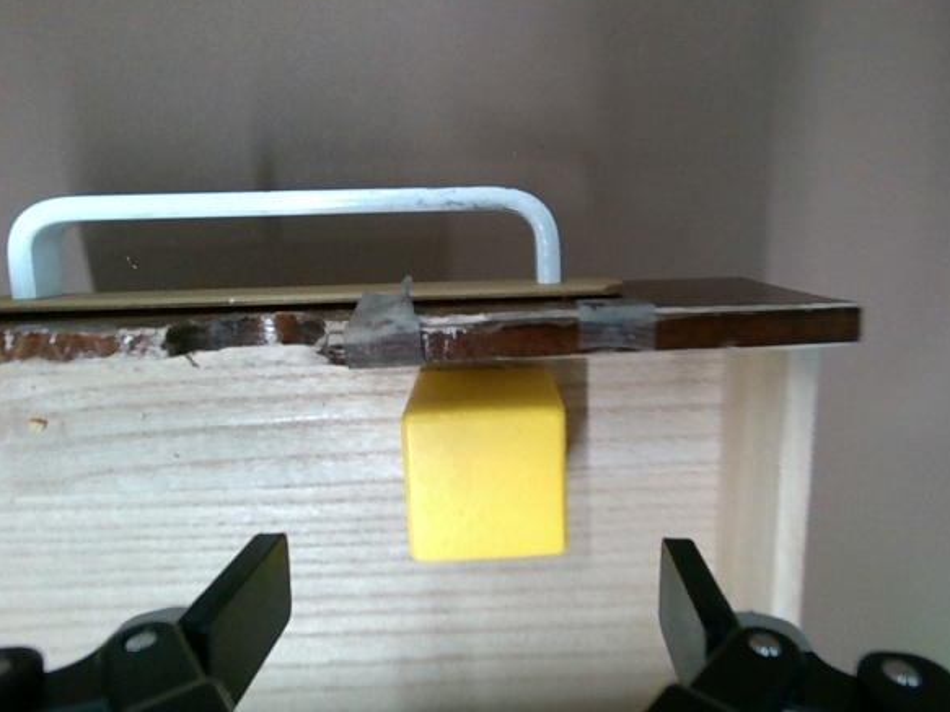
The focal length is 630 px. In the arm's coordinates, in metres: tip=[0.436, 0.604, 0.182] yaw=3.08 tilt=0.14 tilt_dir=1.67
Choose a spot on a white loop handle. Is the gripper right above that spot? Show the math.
White loop handle: at (35, 240)
Where the gripper would land: (483, 494)
Gap right in the picture ≈ -0.134 m
Gap up in the picture ≈ 0.077 m
Picture right, in the arm's axes = (cos(yaw), sin(yaw)) = (cos(3.08), sin(3.08)) = (-0.998, 0.062)
Picture up, in the arm's axes = (-sin(yaw), cos(yaw)) = (-0.062, -0.998)
Move = gap right × picture right + gap up × picture up = -0.134 × (-0.998, 0.062) + 0.077 × (-0.062, -0.998) = (0.129, -0.085) m
New position = tip + move = (0.436, 0.604) + (0.129, -0.085) = (0.565, 0.519) m
Distance to move = √(0.129² + (-0.085)²) = 0.154 m
Lined up (within 0.02 m)? 0.154 ≥ 0.02, so no
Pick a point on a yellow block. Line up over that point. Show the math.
Yellow block: at (483, 427)
Where the gripper would land: (483, 494)
Gap right in the picture ≈ 0.000 m
Gap up in the picture ≈ 0.022 m
Picture right, in the arm's axes = (cos(yaw), sin(yaw)) = (cos(3.08), sin(3.08)) = (-0.998, 0.062)
Picture up, in the arm's axes = (-sin(yaw), cos(yaw)) = (-0.062, -0.998)
Move = gap right × picture right + gap up × picture up = 0.000 × (-0.998, 0.062) + 0.022 × (-0.062, -0.998) = (-0.001, -0.022) m
New position = tip + move = (0.436, 0.604) + (-0.001, -0.022) = (0.435, 0.582) m
Distance to move = √((-0.001)² + (-0.022)²) = 0.022 m
Lined up before the move (within 0.02 m)? 0.022 ≥ 0.02, so no
